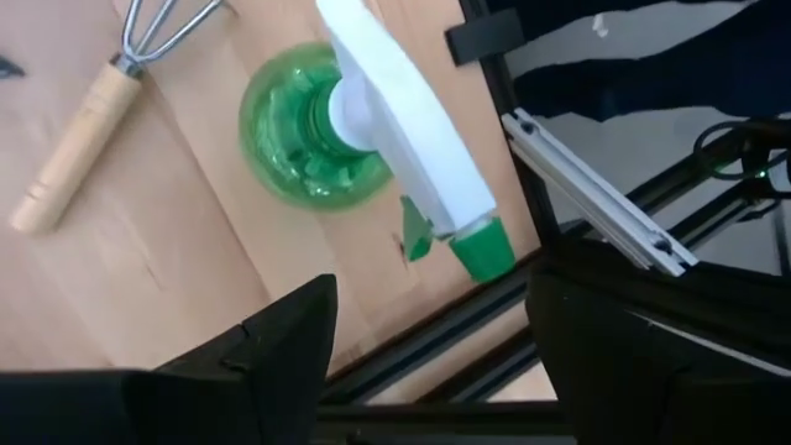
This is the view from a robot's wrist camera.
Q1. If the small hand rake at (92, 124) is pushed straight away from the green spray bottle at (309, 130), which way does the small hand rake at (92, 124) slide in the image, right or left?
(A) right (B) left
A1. (B)

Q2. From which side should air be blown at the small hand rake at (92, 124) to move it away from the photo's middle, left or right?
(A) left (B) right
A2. (B)

